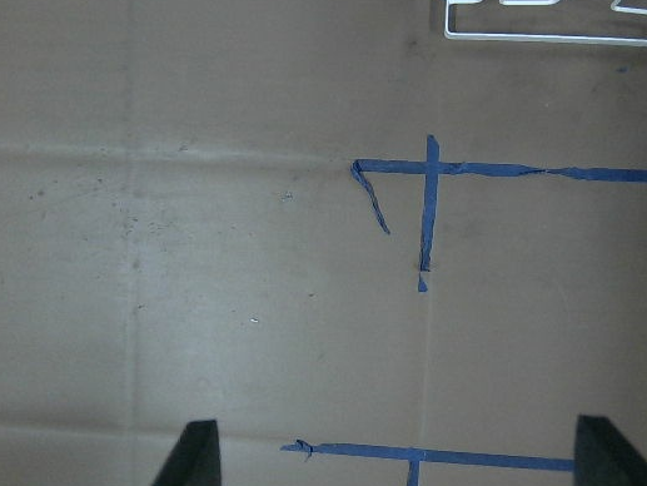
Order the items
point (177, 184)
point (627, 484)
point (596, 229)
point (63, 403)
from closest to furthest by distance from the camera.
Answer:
point (627, 484)
point (596, 229)
point (177, 184)
point (63, 403)

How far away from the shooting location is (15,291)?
0.520 m

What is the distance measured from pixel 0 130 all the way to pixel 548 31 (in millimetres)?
461

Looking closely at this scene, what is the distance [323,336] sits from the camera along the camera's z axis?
1.616 feet

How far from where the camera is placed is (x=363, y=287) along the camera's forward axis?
1.588 feet

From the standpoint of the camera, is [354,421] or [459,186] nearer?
[459,186]

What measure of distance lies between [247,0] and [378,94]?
0.430ft

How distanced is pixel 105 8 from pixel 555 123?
378mm

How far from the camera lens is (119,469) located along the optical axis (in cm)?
52.7

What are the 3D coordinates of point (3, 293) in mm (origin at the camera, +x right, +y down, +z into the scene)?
(-279, 44, 521)

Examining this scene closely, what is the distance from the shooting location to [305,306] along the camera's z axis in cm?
49.1

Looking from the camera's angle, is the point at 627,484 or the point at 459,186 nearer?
the point at 627,484

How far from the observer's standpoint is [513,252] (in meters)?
0.467

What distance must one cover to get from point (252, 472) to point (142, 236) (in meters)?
0.224

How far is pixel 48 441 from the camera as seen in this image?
0.532 meters

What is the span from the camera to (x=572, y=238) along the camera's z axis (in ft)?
1.509

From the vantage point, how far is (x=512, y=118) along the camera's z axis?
1.492ft

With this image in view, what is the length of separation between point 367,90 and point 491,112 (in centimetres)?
10.1

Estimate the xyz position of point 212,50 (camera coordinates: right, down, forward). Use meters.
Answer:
(-0.091, -0.157, 0.476)

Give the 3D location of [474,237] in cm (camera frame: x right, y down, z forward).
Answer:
(12.3, -0.5, 46.9)

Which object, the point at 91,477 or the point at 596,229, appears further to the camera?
the point at 91,477

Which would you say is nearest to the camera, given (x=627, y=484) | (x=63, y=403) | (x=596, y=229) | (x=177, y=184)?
(x=627, y=484)

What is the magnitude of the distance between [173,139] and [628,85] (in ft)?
1.211
